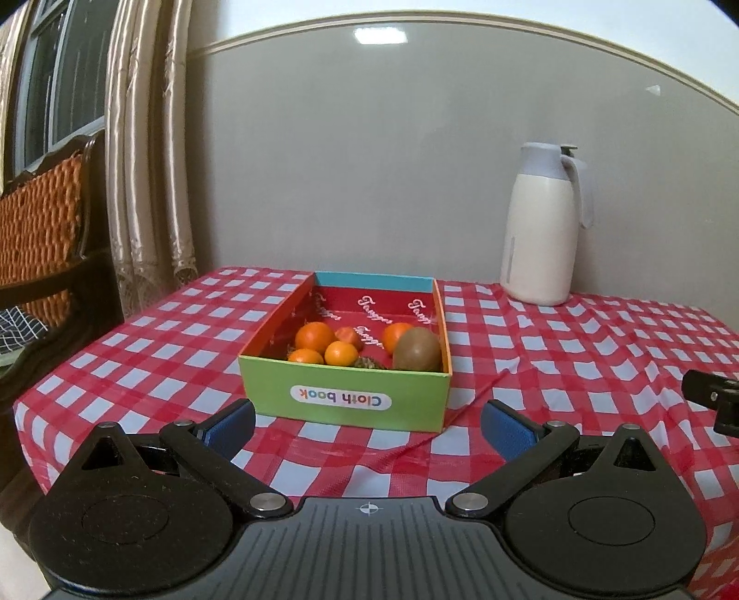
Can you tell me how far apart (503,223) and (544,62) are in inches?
14.14

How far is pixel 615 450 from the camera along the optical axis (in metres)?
0.069

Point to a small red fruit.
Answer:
[349,336]

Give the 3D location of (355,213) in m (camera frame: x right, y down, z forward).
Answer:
(-0.024, -0.212, 0.671)

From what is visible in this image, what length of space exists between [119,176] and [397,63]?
0.627m

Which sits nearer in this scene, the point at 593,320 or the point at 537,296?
the point at 593,320

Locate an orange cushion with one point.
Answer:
[41,221]

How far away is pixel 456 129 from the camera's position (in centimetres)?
56.9

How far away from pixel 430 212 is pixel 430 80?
0.882 ft

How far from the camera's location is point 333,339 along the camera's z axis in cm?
35.9

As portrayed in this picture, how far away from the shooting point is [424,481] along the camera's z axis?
0.727 feet

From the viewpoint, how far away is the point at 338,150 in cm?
62.7

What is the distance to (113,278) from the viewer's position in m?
0.699

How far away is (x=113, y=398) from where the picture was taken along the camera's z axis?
0.919 ft

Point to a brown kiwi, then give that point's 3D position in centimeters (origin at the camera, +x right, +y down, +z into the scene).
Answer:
(416,349), at (4.3, 2.7, 30.5)

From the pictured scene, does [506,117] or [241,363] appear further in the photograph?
[506,117]

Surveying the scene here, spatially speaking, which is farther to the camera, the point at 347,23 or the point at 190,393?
the point at 347,23

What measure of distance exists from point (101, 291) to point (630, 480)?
96.8 centimetres

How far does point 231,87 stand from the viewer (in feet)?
1.983

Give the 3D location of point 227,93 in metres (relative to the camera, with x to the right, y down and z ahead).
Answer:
(-0.316, -0.509, 0.611)
